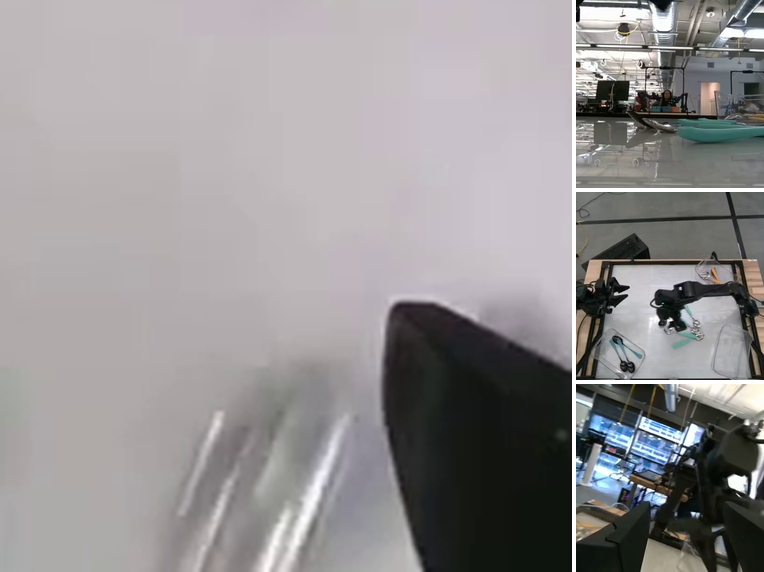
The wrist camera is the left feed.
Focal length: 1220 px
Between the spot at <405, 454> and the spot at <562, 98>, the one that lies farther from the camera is the spot at <562, 98>.
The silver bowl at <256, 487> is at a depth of 32 centimetres.
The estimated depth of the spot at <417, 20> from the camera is 34 centimetres.
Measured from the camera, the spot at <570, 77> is 34 centimetres away.
